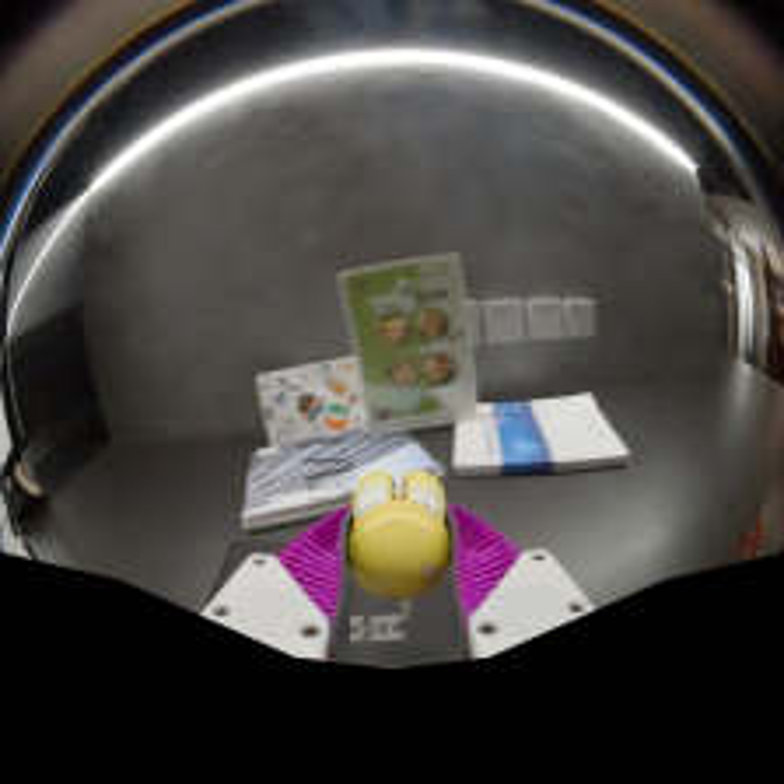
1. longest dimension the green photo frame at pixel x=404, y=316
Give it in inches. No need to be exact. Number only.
12
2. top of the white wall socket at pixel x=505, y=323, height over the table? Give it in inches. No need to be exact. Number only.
9
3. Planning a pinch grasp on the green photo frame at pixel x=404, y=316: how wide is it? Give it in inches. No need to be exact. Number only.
8
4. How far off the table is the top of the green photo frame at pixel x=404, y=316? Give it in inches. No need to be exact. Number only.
12
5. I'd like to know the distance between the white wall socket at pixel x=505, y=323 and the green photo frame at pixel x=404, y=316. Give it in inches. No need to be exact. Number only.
9
